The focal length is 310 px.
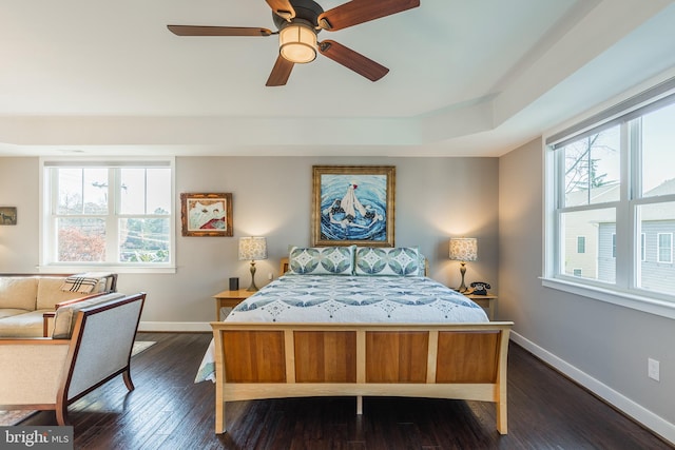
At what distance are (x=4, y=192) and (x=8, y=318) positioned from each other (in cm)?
246

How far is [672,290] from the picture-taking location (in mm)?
2066

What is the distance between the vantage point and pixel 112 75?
2.57 m

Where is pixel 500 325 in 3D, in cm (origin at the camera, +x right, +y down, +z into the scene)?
(107, 66, 205)

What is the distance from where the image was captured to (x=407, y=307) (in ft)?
7.22

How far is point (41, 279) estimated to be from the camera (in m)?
3.30

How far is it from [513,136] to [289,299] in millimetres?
2864

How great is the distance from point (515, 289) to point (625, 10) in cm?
295

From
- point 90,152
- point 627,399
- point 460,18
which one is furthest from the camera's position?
point 90,152

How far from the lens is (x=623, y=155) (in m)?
2.41

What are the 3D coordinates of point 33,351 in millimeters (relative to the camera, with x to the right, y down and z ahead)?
(-1952, 812, 2010)

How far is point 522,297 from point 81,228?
577cm

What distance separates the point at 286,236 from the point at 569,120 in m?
3.30

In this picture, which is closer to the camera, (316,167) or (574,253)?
(574,253)

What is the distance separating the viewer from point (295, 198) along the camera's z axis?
4.21m

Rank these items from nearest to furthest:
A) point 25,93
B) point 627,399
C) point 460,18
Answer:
point 460,18 < point 627,399 < point 25,93

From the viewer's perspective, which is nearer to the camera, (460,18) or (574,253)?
(460,18)

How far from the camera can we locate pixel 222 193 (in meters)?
4.20

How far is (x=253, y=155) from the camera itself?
4.16 m

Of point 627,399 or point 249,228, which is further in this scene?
point 249,228

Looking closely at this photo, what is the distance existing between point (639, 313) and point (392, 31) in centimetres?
256

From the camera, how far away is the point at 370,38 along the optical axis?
208 cm

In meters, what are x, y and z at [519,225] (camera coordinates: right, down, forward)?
(2.16, 0.00, 3.71)
